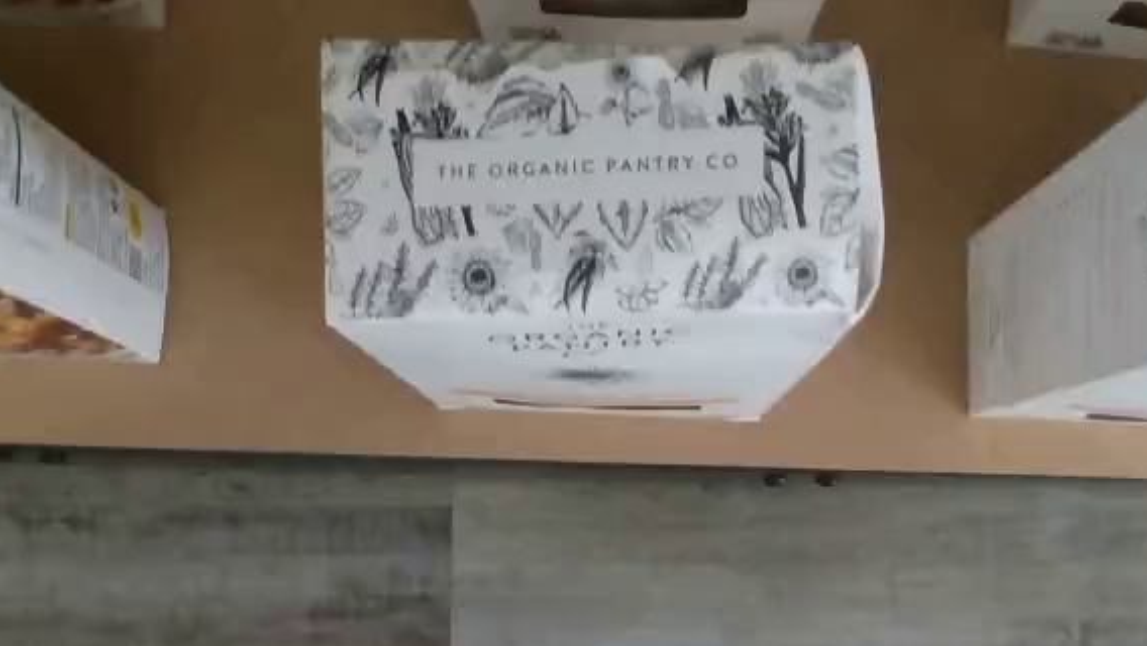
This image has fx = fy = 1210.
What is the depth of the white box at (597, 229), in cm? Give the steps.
Actual size ≈ 12.3 cm
Edge pixels: (323, 225), (882, 234)
Size in the image = sqrt((882 - 323)^2 + (234 - 225)^2) = 559 px
Depth = focal length * actual size / size in the image = 1210 * 12.3 / 559 = 26.6 cm
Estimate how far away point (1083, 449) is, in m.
0.439
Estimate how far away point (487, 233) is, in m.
0.267
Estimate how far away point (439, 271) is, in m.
0.269
